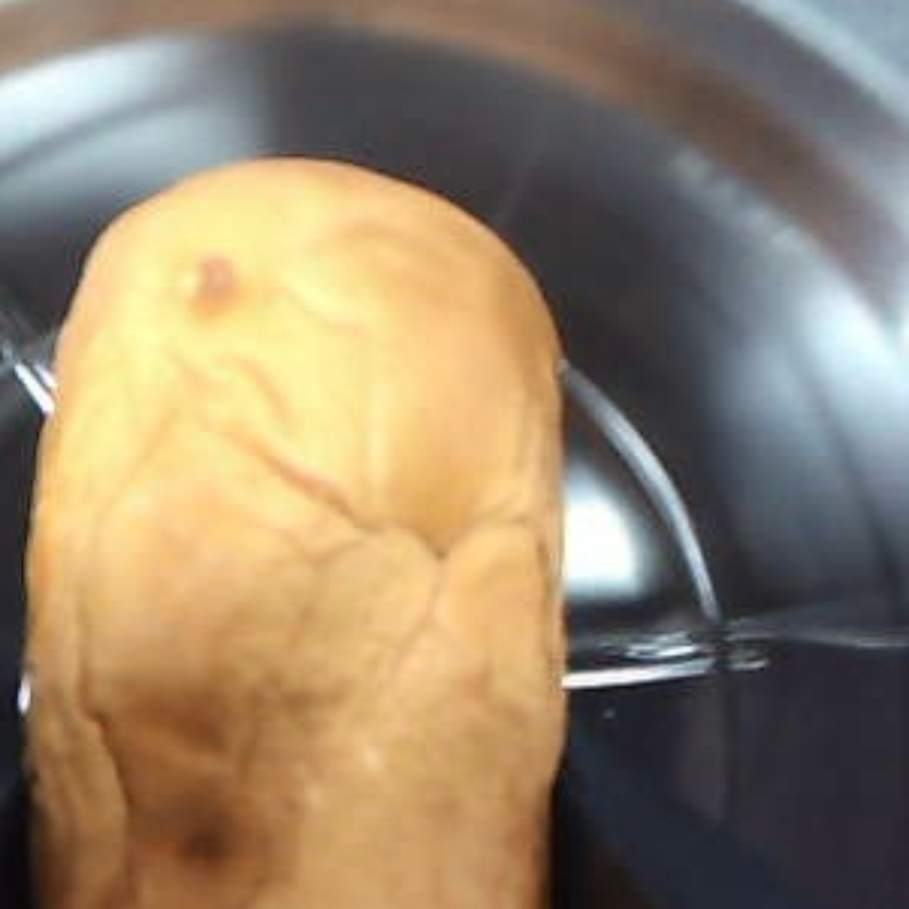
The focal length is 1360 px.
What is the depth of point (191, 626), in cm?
10.3
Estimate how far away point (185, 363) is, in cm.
11.0
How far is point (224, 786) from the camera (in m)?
0.102
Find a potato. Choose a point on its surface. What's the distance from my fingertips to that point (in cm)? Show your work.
Where the fingertips would meet: at (292, 754), depth ≈ 12.3 cm
Potato: at (288, 674), depth ≈ 10.2 cm
Ahead = object depth - fingertip depth = 10.2 - 12.3 = -2.1 cm
Right of the fingertips ≈ 0.0 cm
Down from the fingertips ≈ -1.1 cm
Straight-line distance = √(ahead² + right² + down²) = √((-2.1)² + 0.0² + (-1.1)²) = 2.4 cm
